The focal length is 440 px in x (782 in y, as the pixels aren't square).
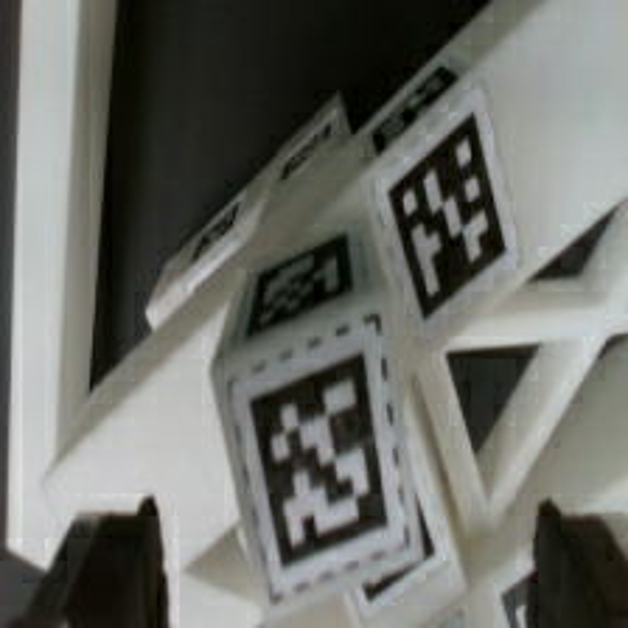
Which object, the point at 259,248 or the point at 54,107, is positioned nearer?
the point at 259,248

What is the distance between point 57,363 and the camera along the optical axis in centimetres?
18.6

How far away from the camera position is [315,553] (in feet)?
0.253

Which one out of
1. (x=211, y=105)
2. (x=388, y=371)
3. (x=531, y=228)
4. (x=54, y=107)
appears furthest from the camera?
(x=211, y=105)

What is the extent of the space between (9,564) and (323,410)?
253 mm

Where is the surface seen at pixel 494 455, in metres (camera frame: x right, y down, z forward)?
(0.048, 0.023, 0.122)

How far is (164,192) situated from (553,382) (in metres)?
0.160

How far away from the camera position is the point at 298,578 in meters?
0.078

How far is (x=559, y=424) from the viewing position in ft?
0.399

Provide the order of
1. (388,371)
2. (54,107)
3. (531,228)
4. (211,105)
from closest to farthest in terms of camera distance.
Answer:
(388,371) < (531,228) < (54,107) < (211,105)

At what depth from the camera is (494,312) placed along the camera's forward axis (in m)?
0.107

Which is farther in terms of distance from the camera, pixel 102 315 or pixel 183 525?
pixel 102 315

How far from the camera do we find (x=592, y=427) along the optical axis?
4.60 inches

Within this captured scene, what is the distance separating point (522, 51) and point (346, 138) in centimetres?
6.5

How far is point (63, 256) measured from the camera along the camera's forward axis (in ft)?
0.574

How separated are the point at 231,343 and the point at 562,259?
178 mm

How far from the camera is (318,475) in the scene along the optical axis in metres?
0.074

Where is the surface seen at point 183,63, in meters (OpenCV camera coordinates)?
(-0.057, -0.059, 0.188)

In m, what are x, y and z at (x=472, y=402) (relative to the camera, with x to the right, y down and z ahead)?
(0.075, 0.026, 0.217)

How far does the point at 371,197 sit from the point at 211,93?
0.389ft

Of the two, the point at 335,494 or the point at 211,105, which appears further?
the point at 211,105

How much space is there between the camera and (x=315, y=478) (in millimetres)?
74

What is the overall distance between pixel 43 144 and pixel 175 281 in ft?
0.181
